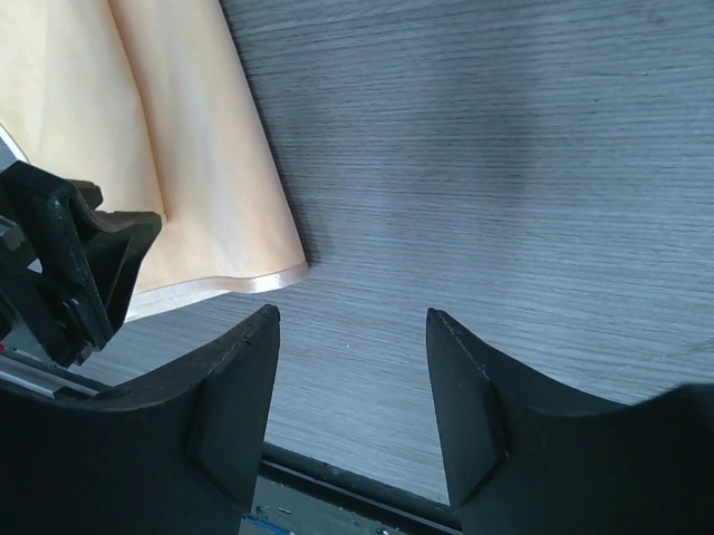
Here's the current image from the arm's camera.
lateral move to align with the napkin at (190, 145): left: 9.7 centimetres
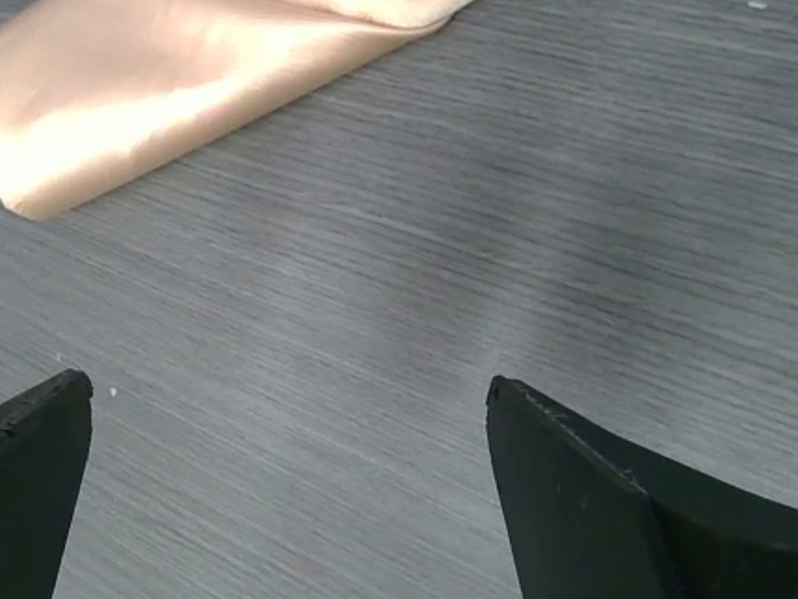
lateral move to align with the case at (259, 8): left: 1.1 centimetres
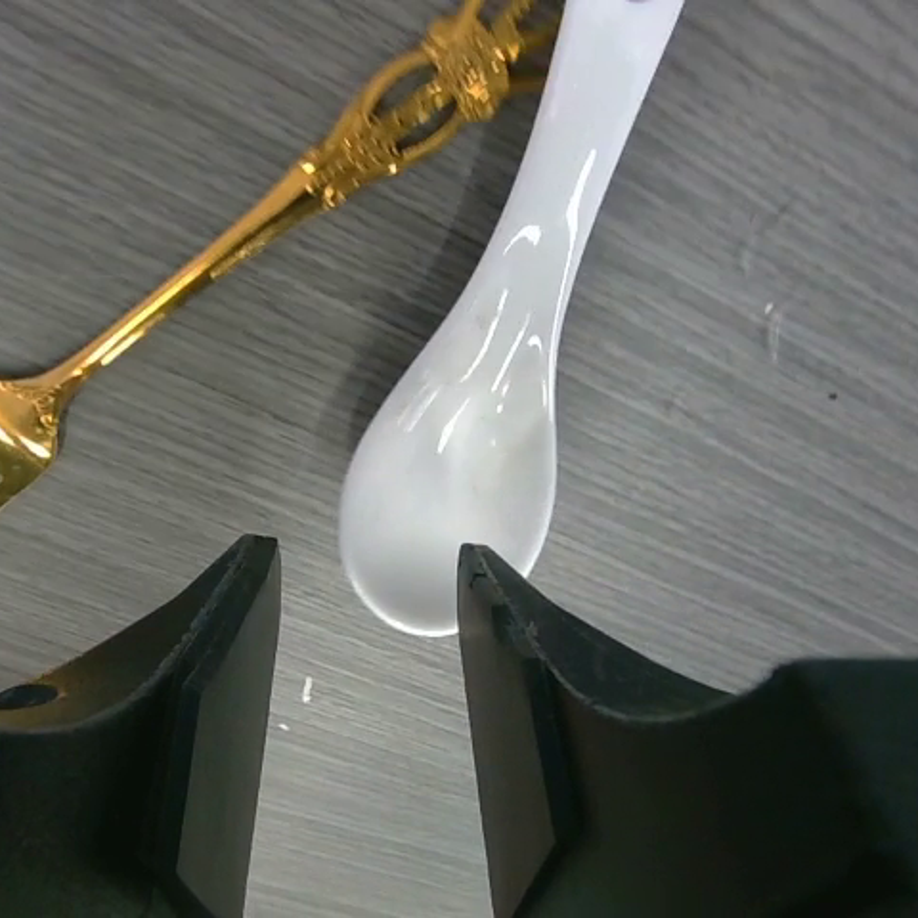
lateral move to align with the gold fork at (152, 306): left: 4.0 centimetres
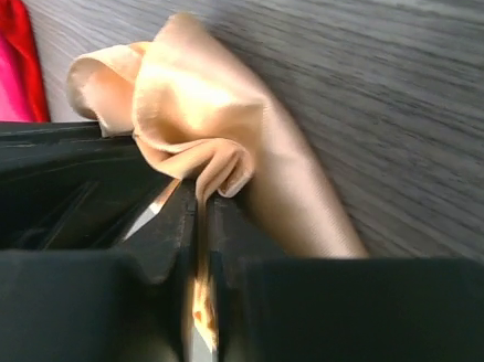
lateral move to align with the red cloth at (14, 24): left: 14.7 centimetres
